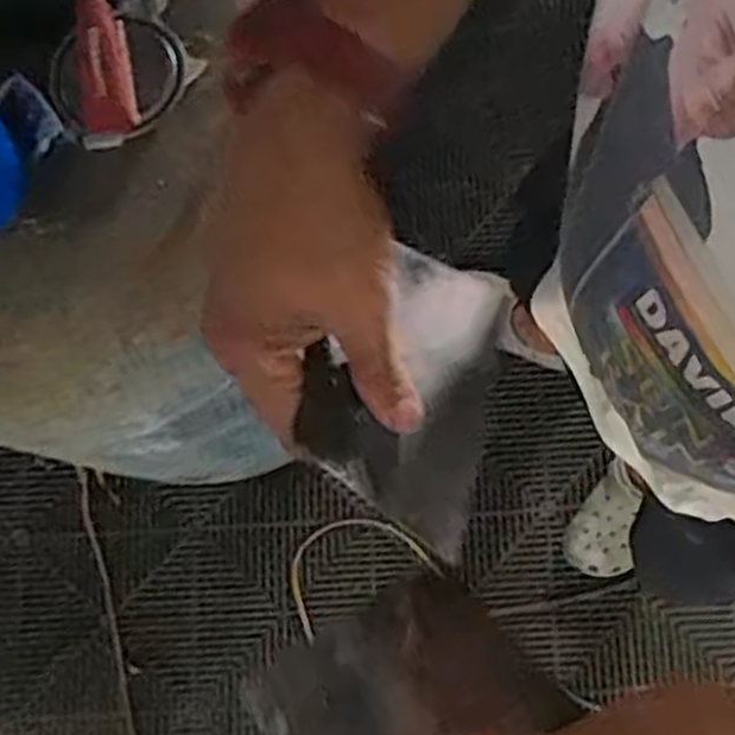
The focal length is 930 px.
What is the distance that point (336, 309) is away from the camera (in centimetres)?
38.5

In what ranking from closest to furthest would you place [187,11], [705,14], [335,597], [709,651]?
1. [705,14]
2. [187,11]
3. [709,651]
4. [335,597]

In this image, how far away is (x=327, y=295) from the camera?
0.380 metres

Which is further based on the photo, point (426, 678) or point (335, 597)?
point (335, 597)

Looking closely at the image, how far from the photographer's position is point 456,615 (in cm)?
39.6

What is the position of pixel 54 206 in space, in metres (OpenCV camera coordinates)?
(-0.226, -0.116, 0.718)

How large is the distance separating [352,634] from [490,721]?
0.234ft

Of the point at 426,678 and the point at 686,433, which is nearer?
the point at 426,678

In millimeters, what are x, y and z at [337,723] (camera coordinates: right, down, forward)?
(-12, 150, 385)

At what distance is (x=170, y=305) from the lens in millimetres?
782

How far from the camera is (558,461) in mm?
1429

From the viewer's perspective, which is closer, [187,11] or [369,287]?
[369,287]

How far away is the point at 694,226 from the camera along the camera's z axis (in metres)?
0.346

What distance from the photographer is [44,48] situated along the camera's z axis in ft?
2.550

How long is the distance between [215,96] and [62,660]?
41.15 inches

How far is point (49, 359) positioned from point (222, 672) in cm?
85.5

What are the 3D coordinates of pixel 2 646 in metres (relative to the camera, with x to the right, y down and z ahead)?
(-0.550, 0.429, 1.472)

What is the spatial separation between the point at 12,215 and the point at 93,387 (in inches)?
7.11

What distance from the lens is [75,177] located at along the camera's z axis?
0.715m

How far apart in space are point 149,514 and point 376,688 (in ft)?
3.876

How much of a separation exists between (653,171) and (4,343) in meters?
0.522

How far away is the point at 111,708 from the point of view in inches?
56.90

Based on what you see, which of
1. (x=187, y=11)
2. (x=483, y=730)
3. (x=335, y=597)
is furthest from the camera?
(x=335, y=597)
